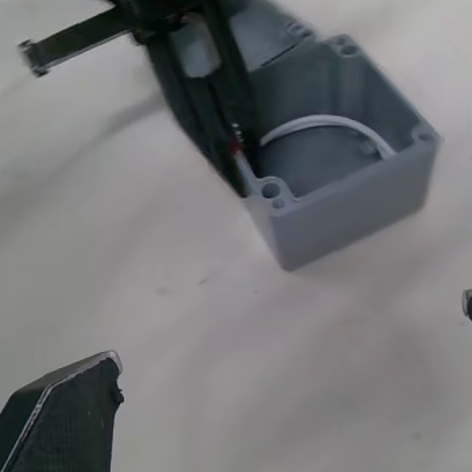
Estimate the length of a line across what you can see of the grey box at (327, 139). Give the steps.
True size ~ 8.8 cm
Edges: (284, 56), (374, 231)
Size in the image = sqrt((374 - 284)**2 + (231 - 56)**2) = 197 px
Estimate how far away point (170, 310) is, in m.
0.219
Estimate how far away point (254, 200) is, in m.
0.200
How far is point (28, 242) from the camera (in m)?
0.243
